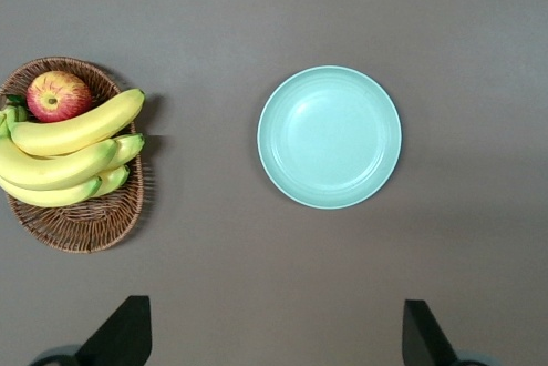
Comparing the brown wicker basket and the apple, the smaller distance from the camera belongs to the apple.
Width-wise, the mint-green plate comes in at 8 in.
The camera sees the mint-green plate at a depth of 24 in.
